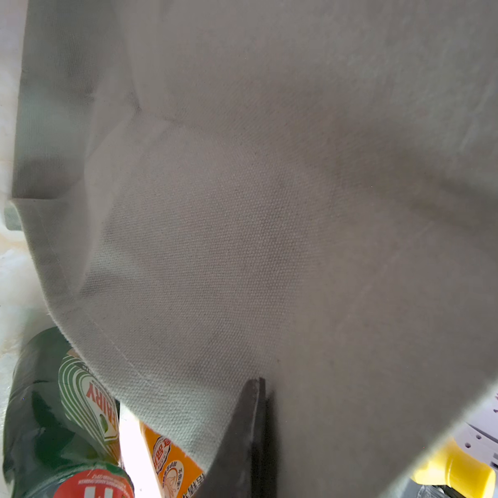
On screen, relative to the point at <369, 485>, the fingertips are higher.
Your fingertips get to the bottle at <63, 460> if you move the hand 0.098 m to the left, 0.057 m down and 0.010 m forward.
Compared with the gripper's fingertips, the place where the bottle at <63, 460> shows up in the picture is lower.
